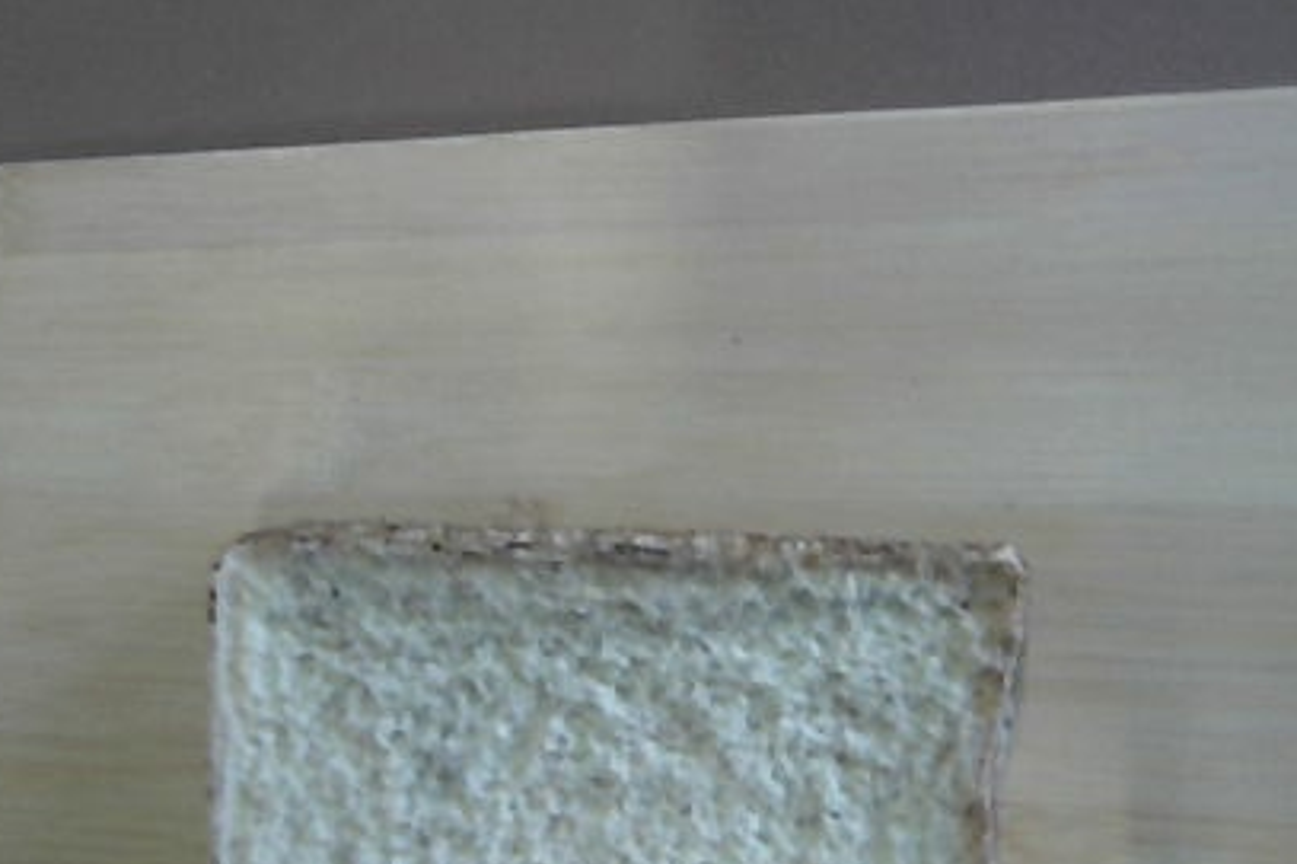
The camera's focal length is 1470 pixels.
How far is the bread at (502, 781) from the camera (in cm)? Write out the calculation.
True size ≈ 10.7 cm
Opposite edges: (215, 781), (995, 781)
Size in pixels = 995 − 215 = 780 px
Depth = focal length × true size ÷ size in pixels = 1470 × 10.7 ÷ 780 = 20.2 cm
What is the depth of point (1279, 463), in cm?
19.0
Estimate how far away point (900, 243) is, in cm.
20.8
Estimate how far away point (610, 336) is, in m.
0.218
